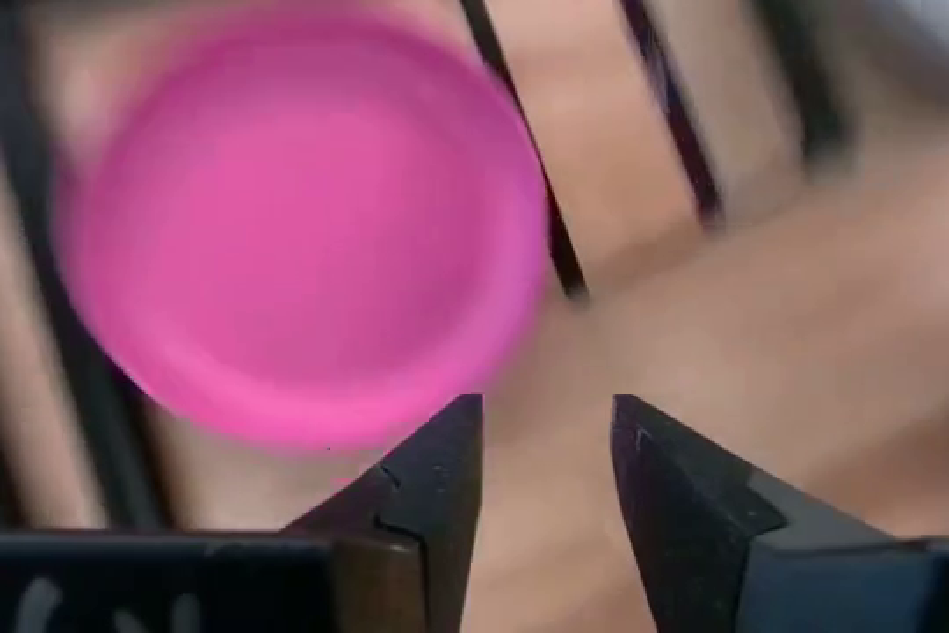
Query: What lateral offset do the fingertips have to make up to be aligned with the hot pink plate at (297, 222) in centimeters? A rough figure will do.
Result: 10 centimeters left
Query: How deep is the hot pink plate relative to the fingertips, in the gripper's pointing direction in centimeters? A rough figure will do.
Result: around 16 centimeters
